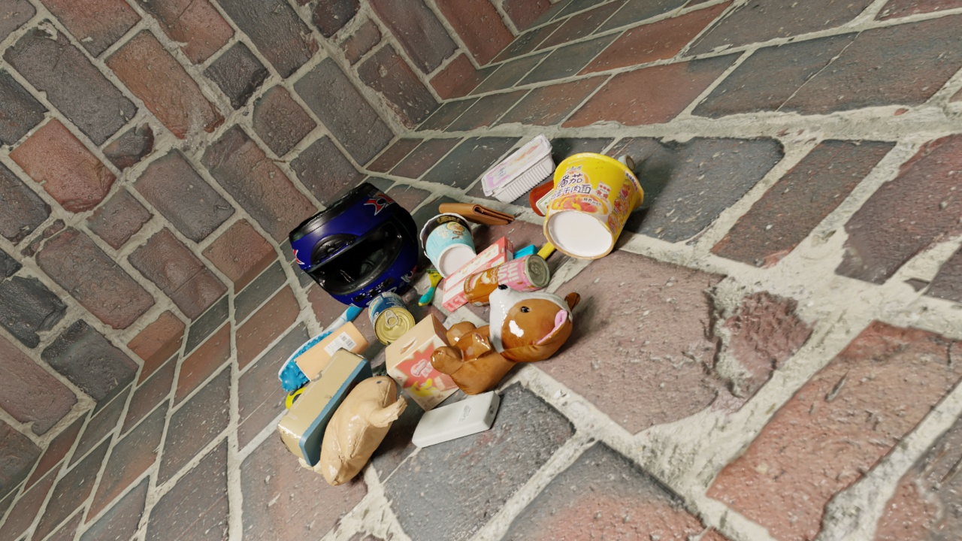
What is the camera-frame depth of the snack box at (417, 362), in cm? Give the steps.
Edge pixels: (403, 334), (451, 395)
Physical size across the line of sight: about 11.5 cm
Apparent size = sqrt((451 - 403)^2 + (395 - 334)^2) = 78 px
Focal length: about 690 px
Depth = focal length * physical size / apparent size = 690 * 11.5 / 78 = 101.7 cm
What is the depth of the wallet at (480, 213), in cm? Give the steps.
Edge pixels: (441, 203), (510, 223)
Physical size across the line of sight: about 14.6 cm
Apparent size = sqrt((510 - 441)^2 + (223 - 203)^2) = 72 px
Depth = focal length * physical size / apparent size = 690 * 14.6 / 72 = 139.9 cm
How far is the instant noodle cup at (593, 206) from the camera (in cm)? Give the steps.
Edge pixels: (591, 152), (591, 259)
Physical size across the line of sight: about 16.3 cm
Apparent size = 259 - 152 = 107 px
Depth = focal length * physical size / apparent size = 690 * 16.3 / 107 = 105.1 cm
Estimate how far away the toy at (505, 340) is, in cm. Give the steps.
Edge pixels: (462, 390), (576, 292)
Physical size across the line of sight: about 20.2 cm
Apparent size = sqrt((576 - 462)^2 + (390 - 292)^2) = 150 px
Depth = focal length * physical size / apparent size = 690 * 20.2 / 150 = 92.9 cm
